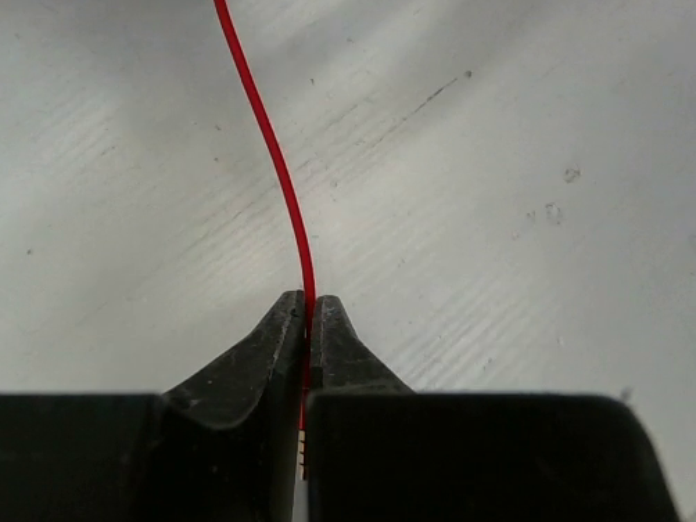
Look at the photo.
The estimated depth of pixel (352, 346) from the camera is 10 centimeters.
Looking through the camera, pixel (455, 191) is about 18 centimeters away.
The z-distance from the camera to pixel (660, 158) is 19 centimeters.
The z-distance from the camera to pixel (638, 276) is 18 centimeters.
